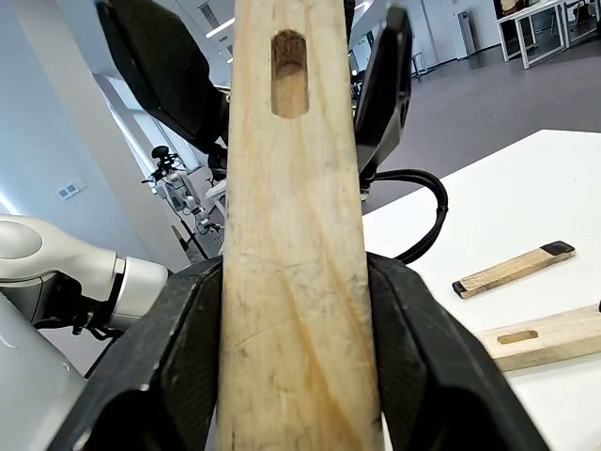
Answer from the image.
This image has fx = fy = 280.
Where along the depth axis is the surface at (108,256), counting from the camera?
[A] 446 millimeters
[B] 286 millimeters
[B] 286 millimeters

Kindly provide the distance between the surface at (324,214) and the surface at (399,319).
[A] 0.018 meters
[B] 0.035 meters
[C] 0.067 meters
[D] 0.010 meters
[B] 0.035 meters

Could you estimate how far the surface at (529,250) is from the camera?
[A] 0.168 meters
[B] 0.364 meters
[B] 0.364 meters

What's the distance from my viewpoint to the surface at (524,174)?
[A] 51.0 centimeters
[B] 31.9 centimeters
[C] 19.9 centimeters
[A] 51.0 centimeters

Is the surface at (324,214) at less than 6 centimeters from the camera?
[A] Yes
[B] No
[B] No

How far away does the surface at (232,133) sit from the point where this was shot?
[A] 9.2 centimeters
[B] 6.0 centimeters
[A] 9.2 centimeters

